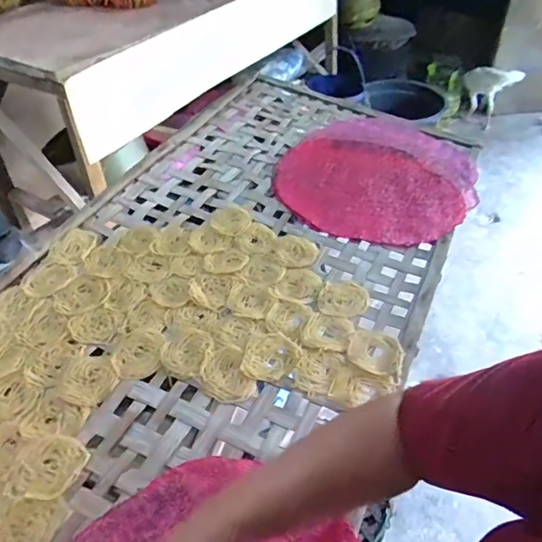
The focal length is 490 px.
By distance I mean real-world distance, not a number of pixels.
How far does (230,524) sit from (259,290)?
425 millimetres

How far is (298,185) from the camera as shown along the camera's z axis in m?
0.929

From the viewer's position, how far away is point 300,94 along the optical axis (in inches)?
47.60

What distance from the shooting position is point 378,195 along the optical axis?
3.106 ft

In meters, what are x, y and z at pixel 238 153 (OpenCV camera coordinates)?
(-0.068, -0.248, 1.031)

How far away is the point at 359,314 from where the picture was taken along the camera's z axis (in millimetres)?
724

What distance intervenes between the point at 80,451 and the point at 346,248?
50.5 cm

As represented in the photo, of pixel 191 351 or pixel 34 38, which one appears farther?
pixel 34 38

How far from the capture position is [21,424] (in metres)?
0.584

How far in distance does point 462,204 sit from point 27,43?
1555 millimetres

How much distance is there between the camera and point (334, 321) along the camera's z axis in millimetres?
709

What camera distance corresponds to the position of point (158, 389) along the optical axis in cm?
62.7

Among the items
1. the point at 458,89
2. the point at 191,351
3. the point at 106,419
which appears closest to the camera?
the point at 106,419

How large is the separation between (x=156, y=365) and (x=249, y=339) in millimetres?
130

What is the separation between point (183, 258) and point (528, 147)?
7.650ft

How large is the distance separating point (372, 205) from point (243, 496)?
65.4 cm

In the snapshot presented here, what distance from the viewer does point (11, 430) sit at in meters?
0.578

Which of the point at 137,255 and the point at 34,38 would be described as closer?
the point at 137,255

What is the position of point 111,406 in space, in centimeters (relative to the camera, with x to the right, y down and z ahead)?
(-20.1, 17.0, 60.9)

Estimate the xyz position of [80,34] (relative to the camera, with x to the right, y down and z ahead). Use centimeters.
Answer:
(-65.1, -80.8, 166.9)

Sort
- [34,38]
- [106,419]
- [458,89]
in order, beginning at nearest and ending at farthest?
[106,419] < [34,38] < [458,89]

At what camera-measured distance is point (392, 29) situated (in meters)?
2.542
